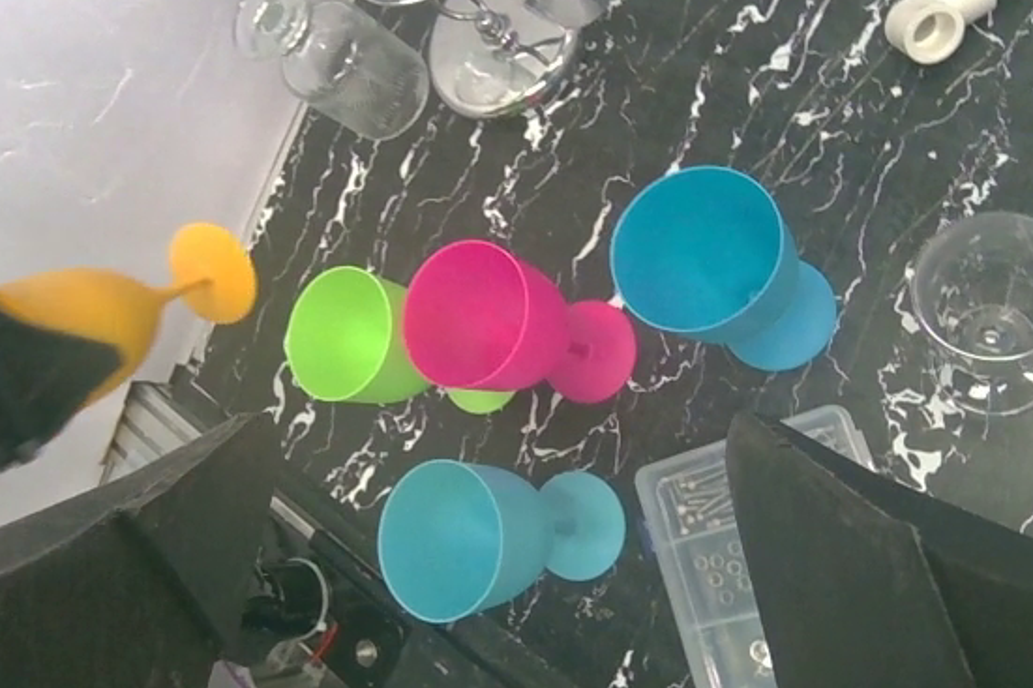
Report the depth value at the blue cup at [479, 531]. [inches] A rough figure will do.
About 20 in.
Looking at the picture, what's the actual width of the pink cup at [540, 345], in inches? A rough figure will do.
About 3 in.
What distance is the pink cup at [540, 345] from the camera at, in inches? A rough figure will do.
About 18 in.
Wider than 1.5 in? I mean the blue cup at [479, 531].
Yes.
